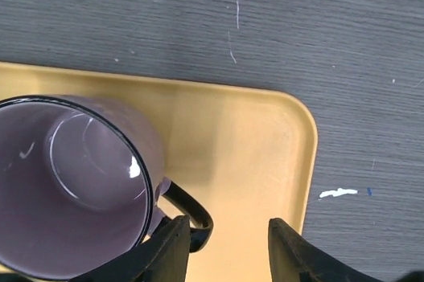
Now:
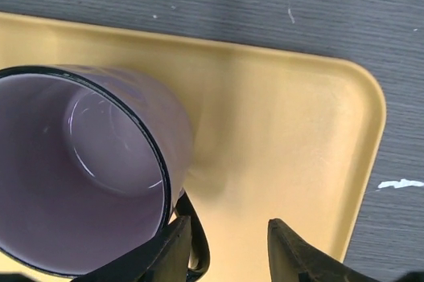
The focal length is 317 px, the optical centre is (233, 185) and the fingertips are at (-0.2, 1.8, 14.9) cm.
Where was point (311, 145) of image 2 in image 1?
[260, 163]
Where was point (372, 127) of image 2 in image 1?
[307, 146]
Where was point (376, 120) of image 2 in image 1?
[310, 139]
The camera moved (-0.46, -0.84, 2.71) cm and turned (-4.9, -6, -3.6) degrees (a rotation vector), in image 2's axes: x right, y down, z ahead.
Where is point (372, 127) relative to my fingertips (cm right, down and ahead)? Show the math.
Same point in image 1: (307, 146)
Lens distortion: small
Corrected for the turn = (307, 146) rotated by (4.9, 6, 3.6) degrees = (348, 122)
Disparity in x = 348 - 372 = -24 px
Pixels from centre = 348 - 233 = 115 px
Depth = (focal length * move right - pixels from centre * move ahead) / disparity = (317 * (-0.46) - 115 * 2.71) / (-24) = (-145.82 - 311.65) / (-24) = -457.47 / (-24) = 19.1 cm
Right of the camera = (x - centre x) * depth / focal length = (372 - 233) * 19.1 / 317 = 8.4 cm
Down from the camera = (y - centre y) * depth / focal length = (127 - 185) * 19.1 / 317 = -3.5 cm
From the fingertips = (right, down, depth) - fingertips = (8.4, -3.5, 19.1) - (-0.2, 1.8, 14.9) = (8.6, -5.3, 4.2) cm
Would the fingertips close on that exact spot? no
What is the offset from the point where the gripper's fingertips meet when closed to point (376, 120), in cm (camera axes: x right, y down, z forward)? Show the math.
Same point in image 1: (310, 139)
Lens distortion: small, but the shift is too small to rely on once the turn is undone
Estimated depth: about 18.9 cm
Right of the camera = (x - centre x) * depth / focal length = (376 - 233) * 18.9 / 317 = 8.5 cm
Down from the camera = (y - centre y) * depth / focal length = (120 - 185) * 18.9 / 317 = -3.9 cm
From the fingertips = (right, down, depth) - fingertips = (8.5, -3.9, 18.9) - (-0.2, 1.8, 14.9) = (8.7, -5.7, 4.0) cm
Would the fingertips close on that exact spot? no
